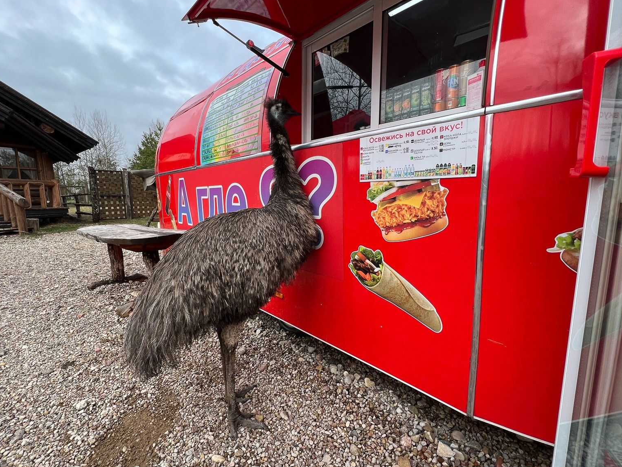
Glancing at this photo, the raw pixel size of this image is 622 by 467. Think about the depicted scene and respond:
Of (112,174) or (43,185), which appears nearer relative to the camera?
(43,185)

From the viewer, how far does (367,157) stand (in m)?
2.25

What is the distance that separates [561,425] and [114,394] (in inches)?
133

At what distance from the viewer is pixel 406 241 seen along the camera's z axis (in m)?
2.09

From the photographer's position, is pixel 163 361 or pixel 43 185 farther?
pixel 43 185

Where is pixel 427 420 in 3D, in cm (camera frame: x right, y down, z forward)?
(90, 145, 228)

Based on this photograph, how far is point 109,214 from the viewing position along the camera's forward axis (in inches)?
648

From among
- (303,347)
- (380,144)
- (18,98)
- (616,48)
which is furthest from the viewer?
(18,98)

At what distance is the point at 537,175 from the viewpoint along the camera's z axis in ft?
5.02

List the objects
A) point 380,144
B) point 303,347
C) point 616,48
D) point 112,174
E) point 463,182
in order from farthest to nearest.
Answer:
point 112,174 > point 303,347 > point 380,144 > point 463,182 > point 616,48

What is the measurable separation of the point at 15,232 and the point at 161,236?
39.5 ft

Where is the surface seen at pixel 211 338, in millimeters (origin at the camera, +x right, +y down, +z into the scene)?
(-1279, 1350, 3713)

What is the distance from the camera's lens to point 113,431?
7.58 ft

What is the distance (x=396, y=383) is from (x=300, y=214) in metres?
1.77

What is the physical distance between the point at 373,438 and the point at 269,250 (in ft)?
5.24

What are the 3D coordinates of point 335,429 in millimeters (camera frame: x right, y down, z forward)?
(189, 1514, 2252)

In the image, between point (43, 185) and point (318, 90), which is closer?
point (318, 90)

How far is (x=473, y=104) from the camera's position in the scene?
5.74 ft

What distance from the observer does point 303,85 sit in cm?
302

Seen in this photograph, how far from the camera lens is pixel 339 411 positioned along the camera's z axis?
7.96ft

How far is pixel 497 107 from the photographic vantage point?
160 cm

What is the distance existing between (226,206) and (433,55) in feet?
9.27

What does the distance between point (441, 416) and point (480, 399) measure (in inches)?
26.2
